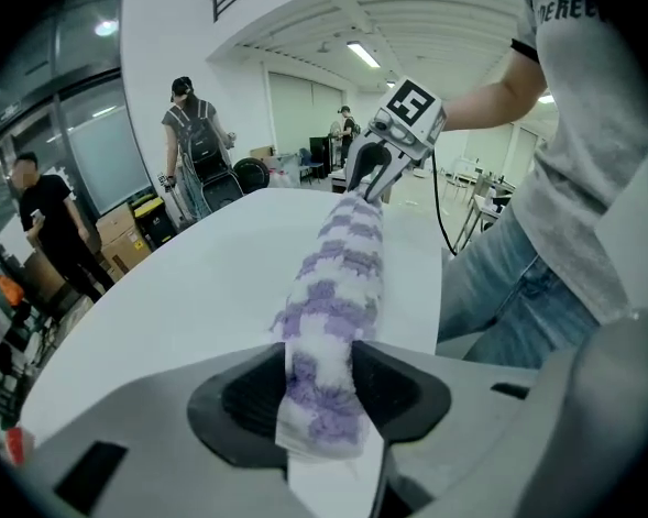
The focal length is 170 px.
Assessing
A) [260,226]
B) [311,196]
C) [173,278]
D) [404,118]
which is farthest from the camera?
[311,196]

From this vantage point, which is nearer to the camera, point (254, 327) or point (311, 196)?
point (254, 327)

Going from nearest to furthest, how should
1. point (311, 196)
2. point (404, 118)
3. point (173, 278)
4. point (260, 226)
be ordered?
point (404, 118), point (173, 278), point (260, 226), point (311, 196)

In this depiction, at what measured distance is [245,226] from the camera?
360 mm

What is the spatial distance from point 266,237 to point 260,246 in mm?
34

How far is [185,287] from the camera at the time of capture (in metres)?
0.217

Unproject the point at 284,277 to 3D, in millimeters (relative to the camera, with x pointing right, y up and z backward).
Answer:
(-57, -27, -235)

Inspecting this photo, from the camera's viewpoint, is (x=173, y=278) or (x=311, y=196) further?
(x=311, y=196)

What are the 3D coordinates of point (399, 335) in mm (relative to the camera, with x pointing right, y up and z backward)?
(85, -86, -168)

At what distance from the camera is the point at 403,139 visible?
199mm

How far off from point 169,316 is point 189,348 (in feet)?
0.234

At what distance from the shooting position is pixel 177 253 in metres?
0.290

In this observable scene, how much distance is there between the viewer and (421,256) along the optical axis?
275 mm

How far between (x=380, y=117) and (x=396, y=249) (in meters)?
0.216

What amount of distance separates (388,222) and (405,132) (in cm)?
20.6

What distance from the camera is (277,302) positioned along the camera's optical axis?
0.201 metres

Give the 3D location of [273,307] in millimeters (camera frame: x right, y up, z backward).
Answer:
(-63, -60, -196)

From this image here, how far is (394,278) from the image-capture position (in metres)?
0.234

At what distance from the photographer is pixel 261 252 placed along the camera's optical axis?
0.280m

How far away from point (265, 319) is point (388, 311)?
14.9cm

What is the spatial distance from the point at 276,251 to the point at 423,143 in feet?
0.905

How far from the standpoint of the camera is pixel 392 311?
19.2cm

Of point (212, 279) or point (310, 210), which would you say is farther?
point (310, 210)
